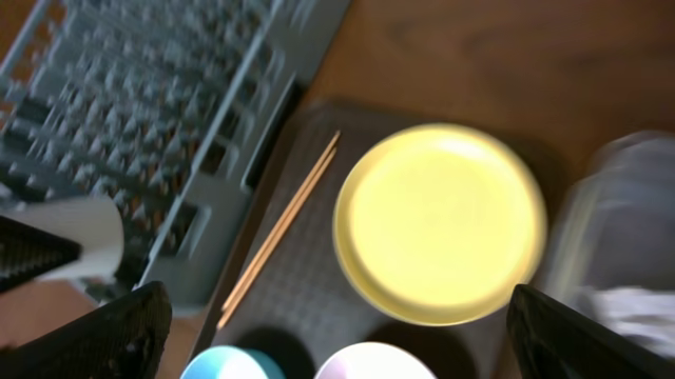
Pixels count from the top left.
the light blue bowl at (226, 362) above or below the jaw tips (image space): Below
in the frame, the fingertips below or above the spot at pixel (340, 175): Below
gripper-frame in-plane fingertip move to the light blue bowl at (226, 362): Left 0.12m and down 0.25m
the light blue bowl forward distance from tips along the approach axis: 0.18m
